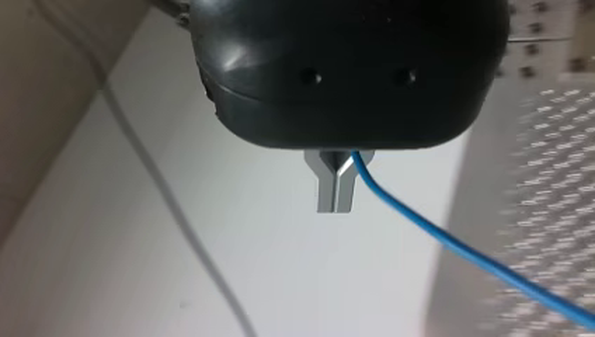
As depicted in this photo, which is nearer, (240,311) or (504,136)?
(504,136)

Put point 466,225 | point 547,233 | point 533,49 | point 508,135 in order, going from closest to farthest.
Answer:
point 547,233 → point 466,225 → point 508,135 → point 533,49

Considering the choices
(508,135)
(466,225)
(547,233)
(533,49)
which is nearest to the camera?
(547,233)

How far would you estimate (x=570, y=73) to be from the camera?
1.333 ft

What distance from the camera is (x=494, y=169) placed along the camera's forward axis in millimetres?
392

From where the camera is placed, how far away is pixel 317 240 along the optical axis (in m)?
0.44

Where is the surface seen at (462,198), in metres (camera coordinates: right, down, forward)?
(0.147, 0.015, 0.392)

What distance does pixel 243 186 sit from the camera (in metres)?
0.53

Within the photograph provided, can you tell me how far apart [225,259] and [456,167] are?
0.886ft

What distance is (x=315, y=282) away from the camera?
42.1cm

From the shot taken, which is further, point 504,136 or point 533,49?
point 533,49

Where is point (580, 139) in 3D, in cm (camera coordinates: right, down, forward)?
(24.2, -3.7, 37.2)

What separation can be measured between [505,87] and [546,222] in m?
0.15

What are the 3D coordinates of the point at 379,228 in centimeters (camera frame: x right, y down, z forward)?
(7.6, 4.6, 41.9)

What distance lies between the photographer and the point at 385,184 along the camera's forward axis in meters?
0.44

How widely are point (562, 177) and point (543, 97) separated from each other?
0.290 ft

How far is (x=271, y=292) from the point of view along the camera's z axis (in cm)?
43.7

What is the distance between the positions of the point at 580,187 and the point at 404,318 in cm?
18.1

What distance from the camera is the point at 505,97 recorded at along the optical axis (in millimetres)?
424

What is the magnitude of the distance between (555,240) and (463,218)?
2.83 inches

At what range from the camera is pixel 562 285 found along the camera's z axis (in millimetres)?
323

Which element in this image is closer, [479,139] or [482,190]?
[482,190]

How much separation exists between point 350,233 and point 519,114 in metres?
0.20
